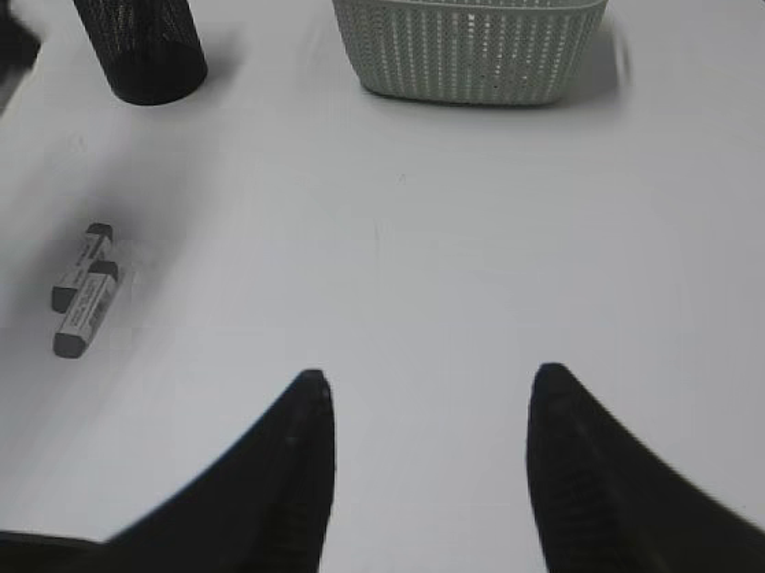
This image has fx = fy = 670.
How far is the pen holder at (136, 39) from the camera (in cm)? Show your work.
True size ≈ 7.3 cm
Opposite edges: (93, 47), (190, 17)
Size in pixels = sqrt((190 - 93)^2 + (47 - 17)^2) = 102 px
Distance from the camera = focal length * true size / size in pixels = 670 * 7.3 / 102 = 48.0 cm
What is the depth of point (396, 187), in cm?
47.9
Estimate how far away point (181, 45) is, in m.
0.52
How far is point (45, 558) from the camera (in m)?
0.32
